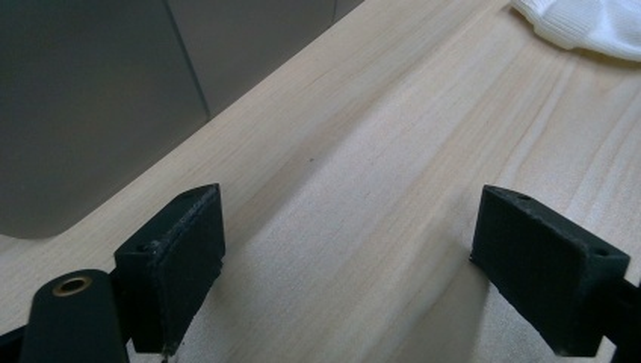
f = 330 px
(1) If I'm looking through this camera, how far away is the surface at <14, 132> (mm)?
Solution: 75 millimeters.
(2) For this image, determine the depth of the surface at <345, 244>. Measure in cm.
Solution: 10.7 centimeters.
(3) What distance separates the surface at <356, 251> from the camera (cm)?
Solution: 10.6 centimeters.
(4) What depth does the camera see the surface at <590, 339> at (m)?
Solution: 0.062 meters.
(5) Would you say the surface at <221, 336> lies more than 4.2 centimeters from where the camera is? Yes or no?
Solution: Yes.
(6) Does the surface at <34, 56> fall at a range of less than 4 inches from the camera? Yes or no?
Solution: Yes.
